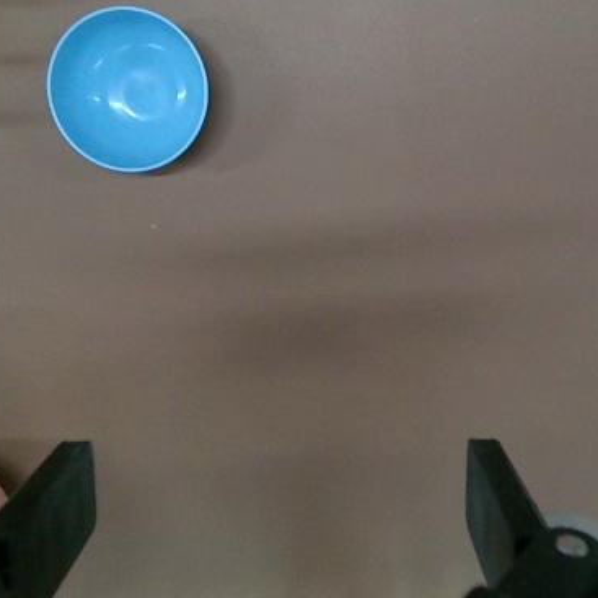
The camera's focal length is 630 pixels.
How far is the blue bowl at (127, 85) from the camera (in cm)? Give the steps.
Real span ~ 13.6 cm
Opposite edges: (127, 7), (127, 171)
Span in pixels = 171 - 7 = 164 px
Distance from the camera = focal length * real span / span in pixels = 630 * 13.6 / 164 = 52.2 cm
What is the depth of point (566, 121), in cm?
56.2
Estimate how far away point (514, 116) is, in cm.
56.3
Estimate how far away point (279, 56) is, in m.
0.560
